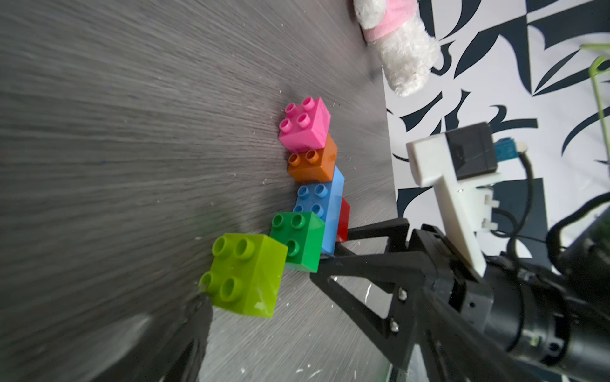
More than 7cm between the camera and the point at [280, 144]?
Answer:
Yes
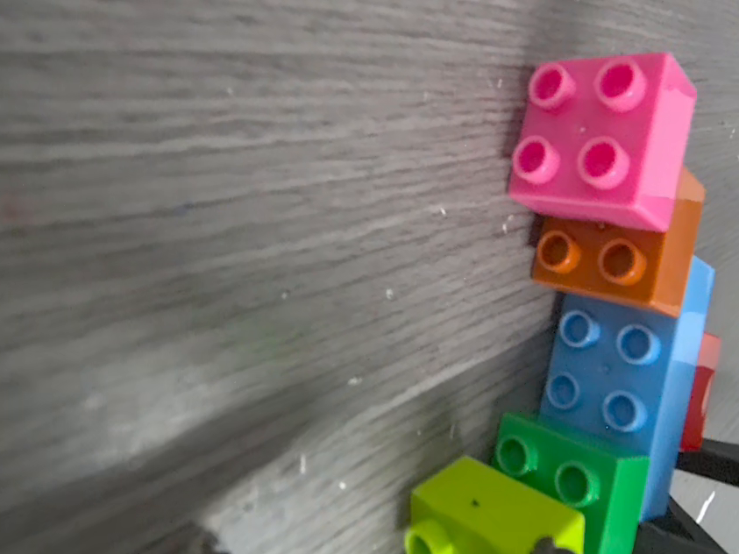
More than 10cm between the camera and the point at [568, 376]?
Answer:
Yes
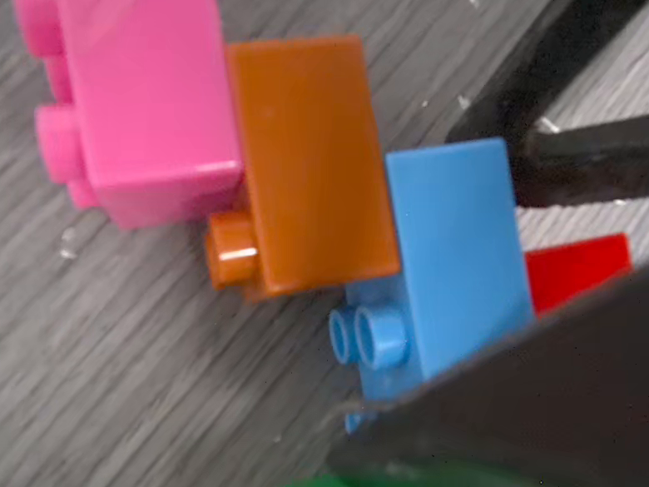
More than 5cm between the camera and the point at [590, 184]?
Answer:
Yes
